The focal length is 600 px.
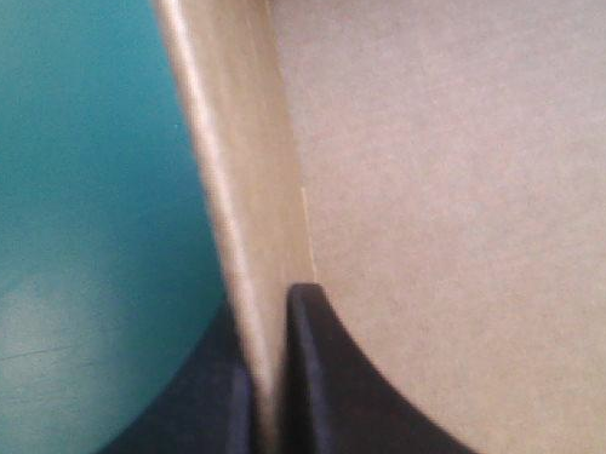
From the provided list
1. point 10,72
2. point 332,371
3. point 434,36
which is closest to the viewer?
point 332,371

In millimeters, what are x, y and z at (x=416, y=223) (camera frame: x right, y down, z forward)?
(33, -1, 176)

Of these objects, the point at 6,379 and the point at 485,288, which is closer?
the point at 485,288

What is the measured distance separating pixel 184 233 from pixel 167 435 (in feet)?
0.587

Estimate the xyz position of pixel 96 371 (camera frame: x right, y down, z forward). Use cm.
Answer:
(-8.5, 5.9, 24.9)

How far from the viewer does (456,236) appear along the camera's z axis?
177 mm

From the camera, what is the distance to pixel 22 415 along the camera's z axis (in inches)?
9.82

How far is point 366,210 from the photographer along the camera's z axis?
0.574ft

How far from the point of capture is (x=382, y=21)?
0.544ft

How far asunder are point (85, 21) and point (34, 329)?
0.421 ft

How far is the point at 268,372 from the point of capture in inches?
3.56

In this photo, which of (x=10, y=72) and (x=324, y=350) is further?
(x=10, y=72)

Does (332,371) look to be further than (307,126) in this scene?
No

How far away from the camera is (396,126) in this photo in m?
0.171

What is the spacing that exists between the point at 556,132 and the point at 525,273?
0.041m

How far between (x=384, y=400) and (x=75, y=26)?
21.2cm

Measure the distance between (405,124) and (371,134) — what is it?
1.0cm

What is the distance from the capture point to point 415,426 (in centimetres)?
7.4

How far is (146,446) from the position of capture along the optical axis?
0.226 ft

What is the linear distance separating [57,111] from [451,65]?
158 mm

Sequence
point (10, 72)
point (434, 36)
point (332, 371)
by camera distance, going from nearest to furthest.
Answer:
point (332, 371)
point (434, 36)
point (10, 72)

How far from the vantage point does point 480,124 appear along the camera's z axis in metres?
0.172

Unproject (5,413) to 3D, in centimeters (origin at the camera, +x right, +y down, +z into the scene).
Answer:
(-12.2, 7.6, 24.9)
